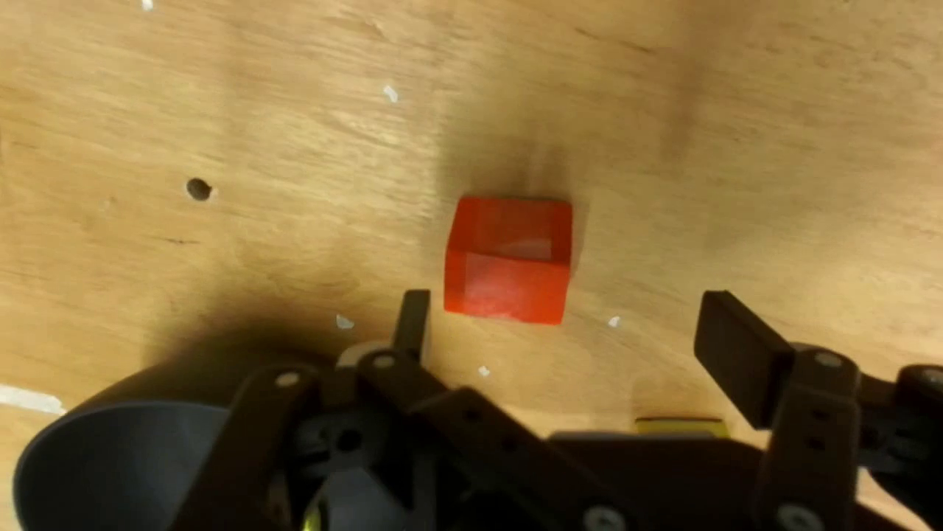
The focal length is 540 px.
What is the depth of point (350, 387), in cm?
11.3
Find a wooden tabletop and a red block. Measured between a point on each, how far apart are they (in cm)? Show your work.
Wooden tabletop: at (295, 132), depth ≈ 19.1 cm
Red block: at (508, 262), depth ≈ 16.8 cm
Difference in the image plane ≈ 8.7 cm
Depth difference = 19.1 - 16.8 = 2.3 cm
Straight-line distance = sqrt(difference in the image plane^2 + depth difference^2) = sqrt(8.7^2 + 2.3^2) = 9.0 cm
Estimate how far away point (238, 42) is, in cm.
17.8
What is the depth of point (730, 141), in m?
0.177
